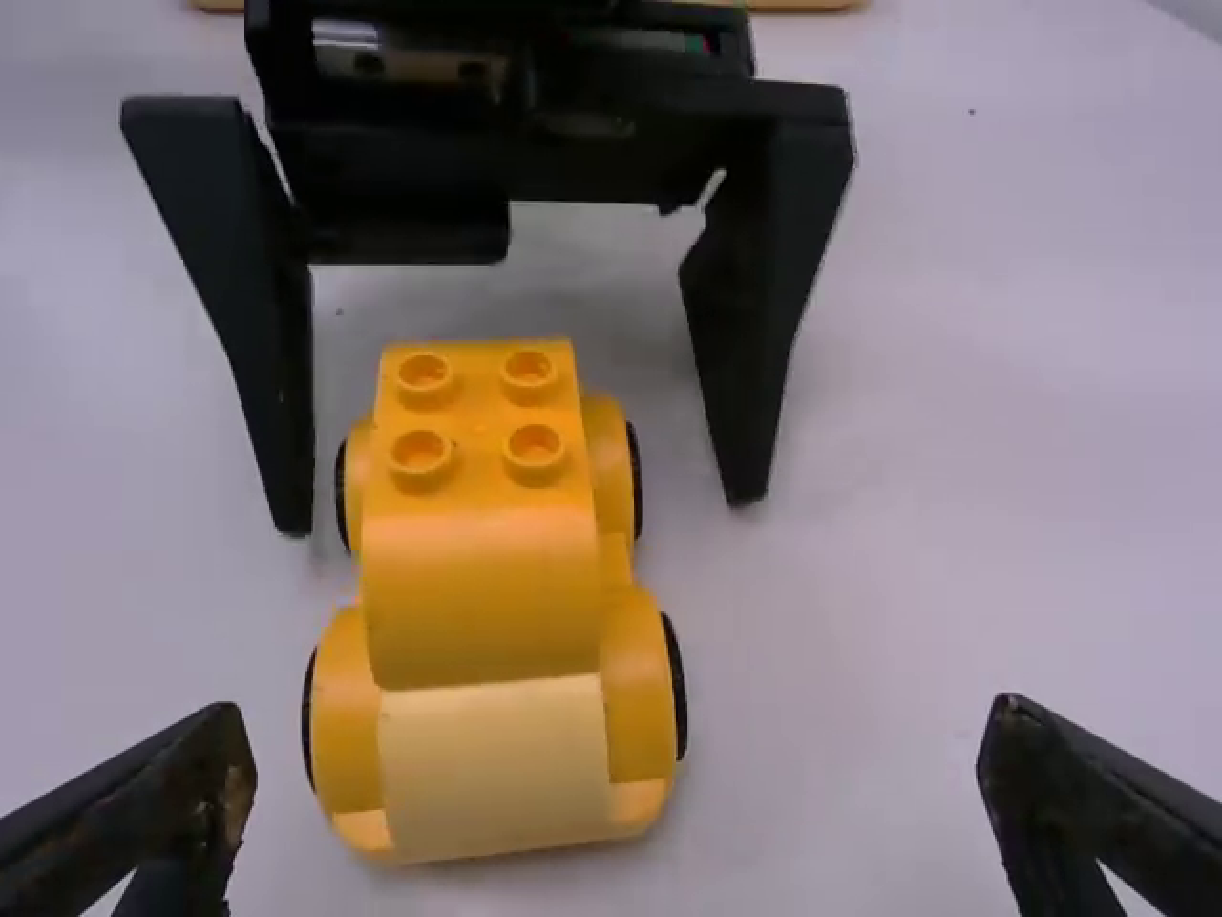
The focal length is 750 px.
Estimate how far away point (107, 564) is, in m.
0.165
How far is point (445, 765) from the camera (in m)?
0.106
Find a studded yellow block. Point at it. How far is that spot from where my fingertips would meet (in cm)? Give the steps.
Where the fingertips would meet: pixel (618, 742), depth ≈ 9.5 cm
Studded yellow block: pixel (499, 707), depth ≈ 10.8 cm
Forward = object depth - fingertip depth = 10.8 - 9.5 = 1.3 cm
Right of the fingertips ≈ -1.7 cm
Down from the fingertips ≈ 0.0 cm
Distance = √(forward² + right² + down²) = √(1.3² + (-1.7)² + 0.0²) = 2.1 cm
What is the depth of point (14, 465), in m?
0.183
